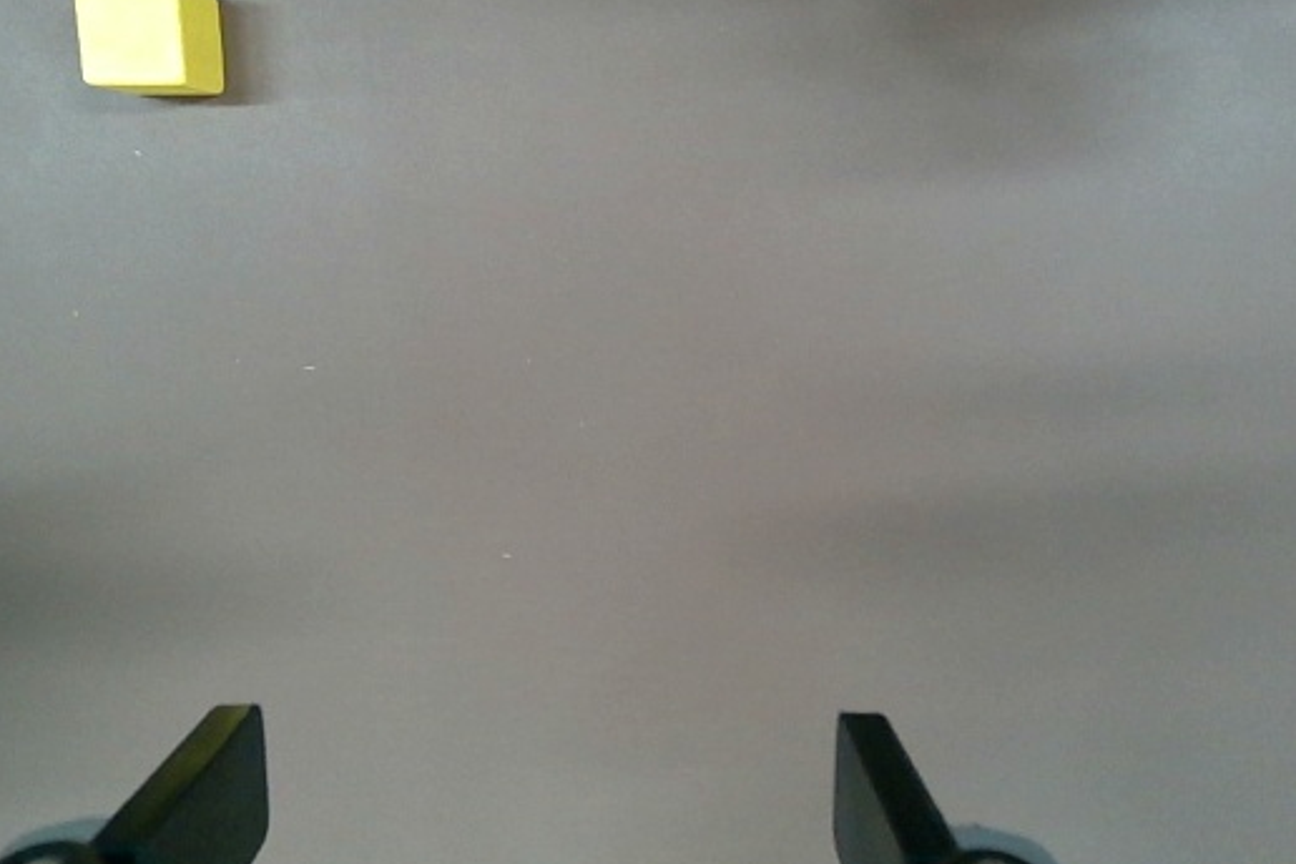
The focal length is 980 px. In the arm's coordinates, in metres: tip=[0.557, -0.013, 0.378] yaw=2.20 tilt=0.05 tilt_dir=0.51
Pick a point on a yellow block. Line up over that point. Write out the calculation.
Yellow block: pixel (146, 26)
Where the gripper would land: (601, 380)
Gap right in the image: about -0.209 m
Gap up in the image: about 0.180 m
Image right, in the arm's axes = (cos(yaw), sin(yaw)) = (cos(2.20), sin(2.20)) = (-0.589, 0.808)
Image up, in the arm's axes = (-sin(yaw), cos(yaw)) = (-0.808, -0.589)
Move = gap right * image right + gap up * image up = -0.209 * (-0.589, 0.808) + 0.180 * (-0.808, -0.589) = (-0.022, -0.275) m
Goal = tip + move = (0.557, -0.013) + (-0.022, -0.275) = (0.535, -0.288) m
Distance to move = sqrt((-0.022)^2 + (-0.275)^2) = 0.276 m
Lined up before the move (within 0.02 m)? 0.276 >= 0.02, so no
